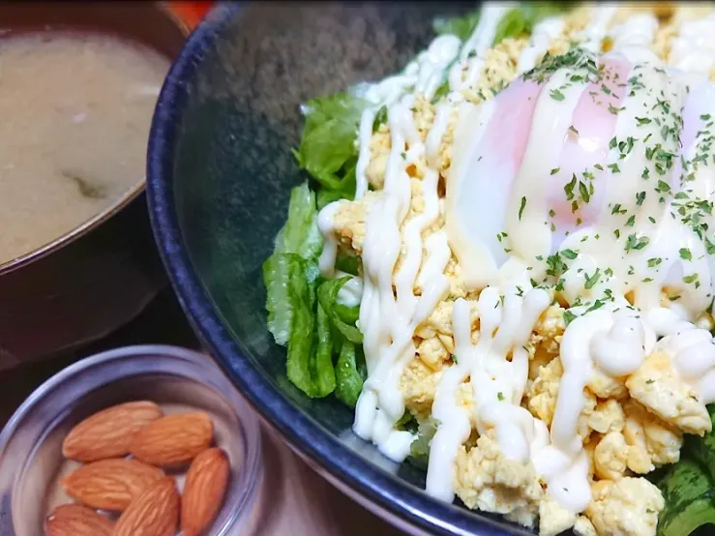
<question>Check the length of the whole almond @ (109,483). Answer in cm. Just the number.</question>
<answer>2.0</answer>
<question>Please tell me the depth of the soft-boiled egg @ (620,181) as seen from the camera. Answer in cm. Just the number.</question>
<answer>20.2</answer>
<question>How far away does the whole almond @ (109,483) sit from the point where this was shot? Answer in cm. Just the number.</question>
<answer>21.8</answer>
